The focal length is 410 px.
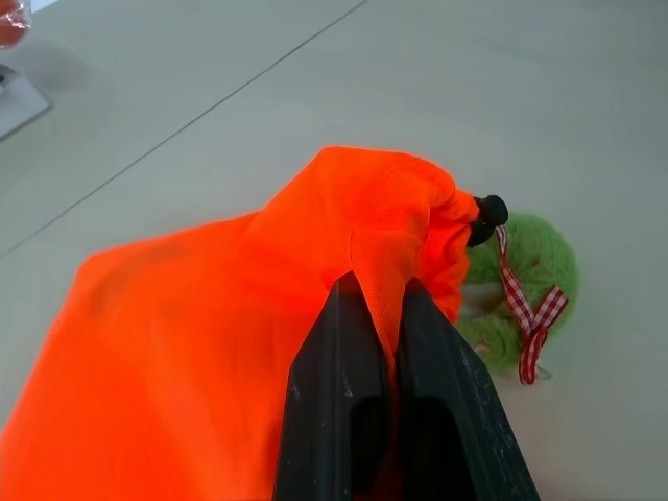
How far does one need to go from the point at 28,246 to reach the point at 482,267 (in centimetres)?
24.8

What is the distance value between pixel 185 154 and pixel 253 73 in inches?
3.72

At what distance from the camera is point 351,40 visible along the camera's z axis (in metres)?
0.314

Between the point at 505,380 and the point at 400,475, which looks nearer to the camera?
the point at 400,475

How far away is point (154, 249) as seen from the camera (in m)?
0.164

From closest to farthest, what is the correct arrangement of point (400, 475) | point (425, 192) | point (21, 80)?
point (400, 475) < point (425, 192) < point (21, 80)

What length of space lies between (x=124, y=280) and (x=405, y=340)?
12.8cm

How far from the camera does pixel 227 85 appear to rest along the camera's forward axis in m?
0.308

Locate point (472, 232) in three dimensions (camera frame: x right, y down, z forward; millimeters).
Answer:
(39, -6, 117)

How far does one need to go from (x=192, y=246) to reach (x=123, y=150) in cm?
16.7

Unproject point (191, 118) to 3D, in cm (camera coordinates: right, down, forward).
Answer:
(-10.0, -9.4, 28.8)

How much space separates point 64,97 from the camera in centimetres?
34.9

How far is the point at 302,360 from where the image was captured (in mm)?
67

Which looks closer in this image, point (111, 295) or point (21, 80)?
point (111, 295)

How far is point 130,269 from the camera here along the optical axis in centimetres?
15.8

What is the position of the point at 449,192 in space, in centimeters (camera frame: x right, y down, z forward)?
(2.9, -1.5, 10.3)

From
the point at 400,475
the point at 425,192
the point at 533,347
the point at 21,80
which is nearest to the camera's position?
the point at 400,475

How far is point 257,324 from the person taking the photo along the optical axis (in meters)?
0.117

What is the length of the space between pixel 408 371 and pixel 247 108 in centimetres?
25.8

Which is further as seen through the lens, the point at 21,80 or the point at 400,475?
the point at 21,80

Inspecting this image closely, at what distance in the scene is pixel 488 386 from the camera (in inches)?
2.51

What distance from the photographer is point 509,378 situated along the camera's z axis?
0.464ft
